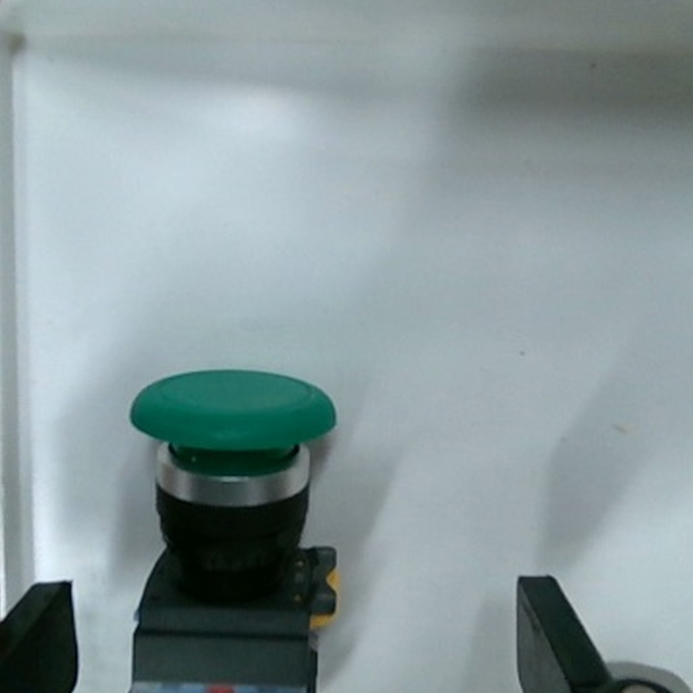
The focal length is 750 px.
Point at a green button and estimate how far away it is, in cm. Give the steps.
Pixel: (206, 411)
Edge pixels: (132, 418), (333, 408)
Span in pixels = √((333 - 132)² + (418 - 408)²) = 201 px
Physical span ≈ 3.9 cm
Depth = focal length · physical span / span in pixels = 750 · 3.9 / 201 = 14.6 cm
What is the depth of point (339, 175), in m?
0.167
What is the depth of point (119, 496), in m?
0.172
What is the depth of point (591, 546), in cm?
17.9
